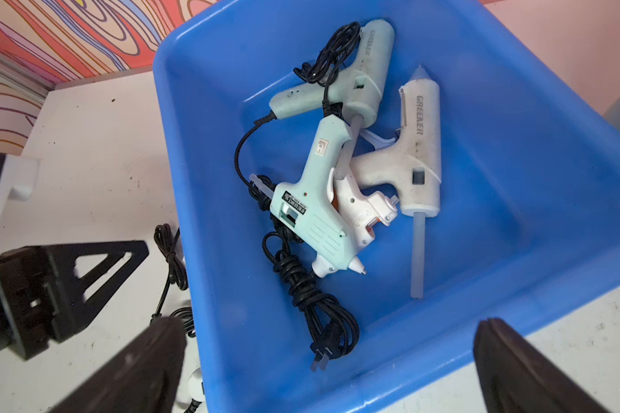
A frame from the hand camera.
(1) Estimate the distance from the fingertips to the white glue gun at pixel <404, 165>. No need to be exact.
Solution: Approx. 23 cm
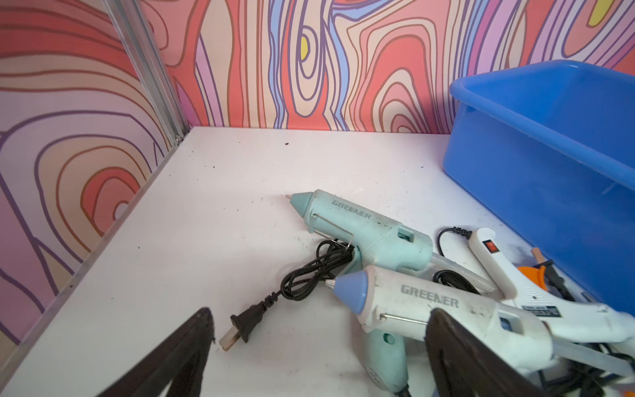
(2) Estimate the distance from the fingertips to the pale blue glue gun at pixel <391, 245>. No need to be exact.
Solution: Approx. 15 cm
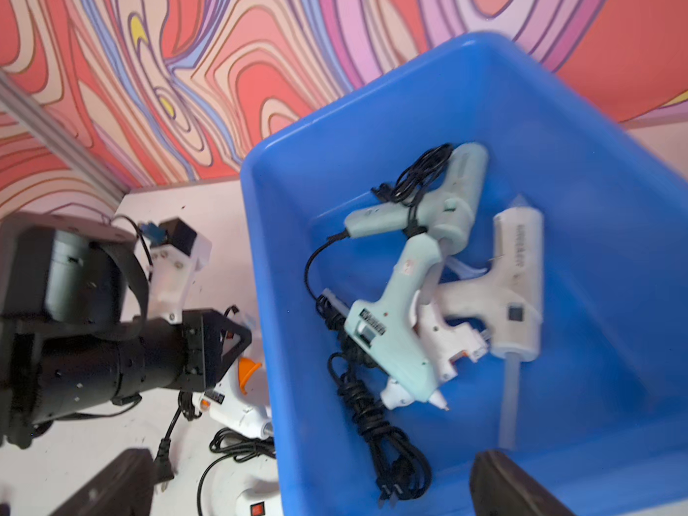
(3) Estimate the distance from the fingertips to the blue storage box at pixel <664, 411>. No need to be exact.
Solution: Approx. 32 cm
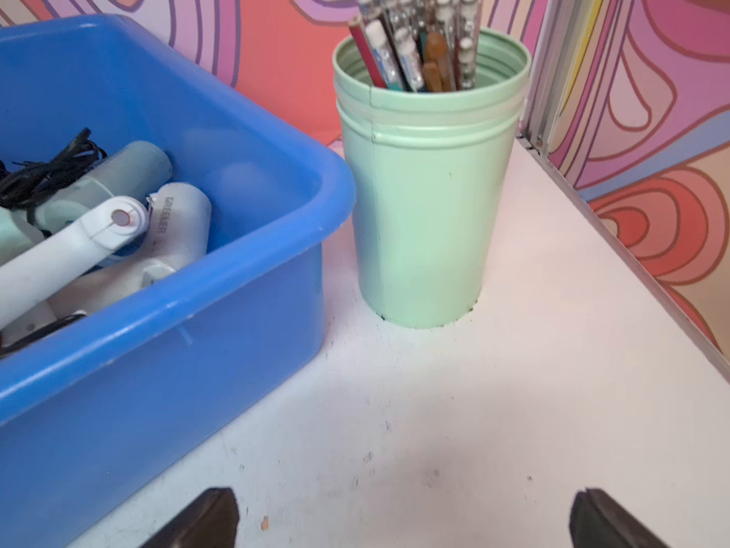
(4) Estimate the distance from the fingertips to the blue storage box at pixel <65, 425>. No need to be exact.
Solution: Approx. 13 cm
